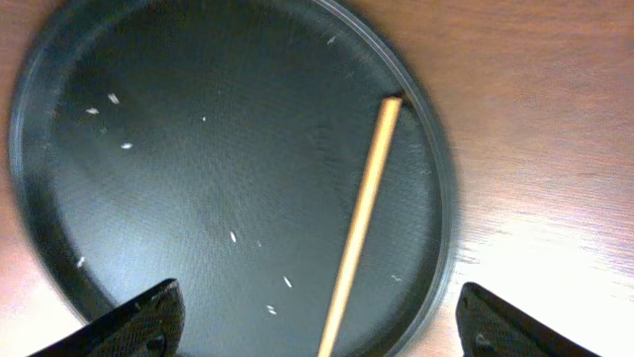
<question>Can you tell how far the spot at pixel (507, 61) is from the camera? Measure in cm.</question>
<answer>20.4 cm</answer>
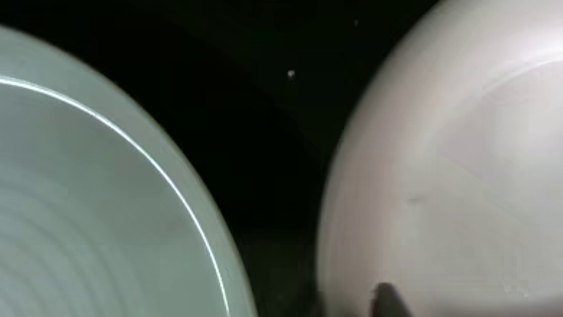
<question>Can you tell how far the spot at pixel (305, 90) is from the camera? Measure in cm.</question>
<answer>13.4 cm</answer>
